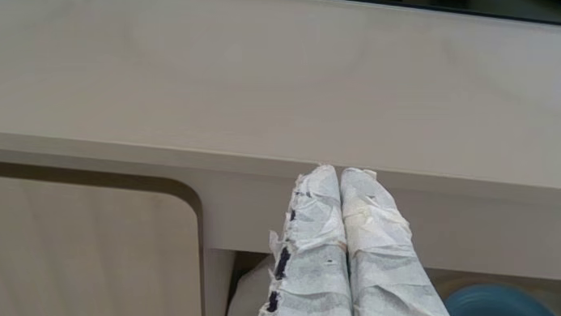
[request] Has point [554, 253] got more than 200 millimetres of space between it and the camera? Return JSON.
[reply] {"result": true}
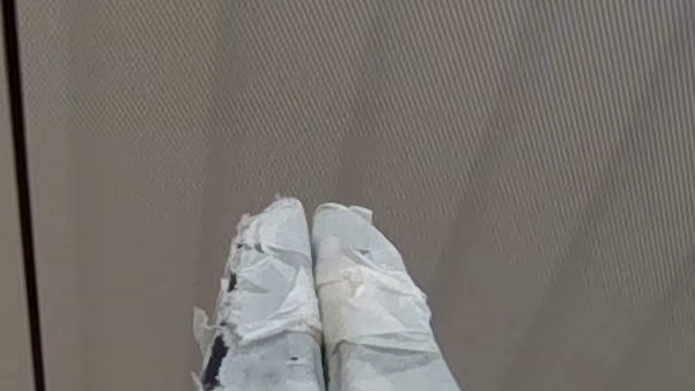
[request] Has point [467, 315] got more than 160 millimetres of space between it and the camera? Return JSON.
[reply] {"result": true}
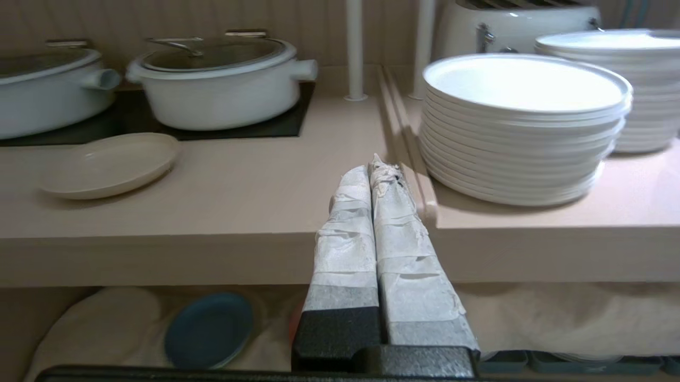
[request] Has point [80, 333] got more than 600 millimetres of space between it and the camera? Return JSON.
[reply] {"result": true}
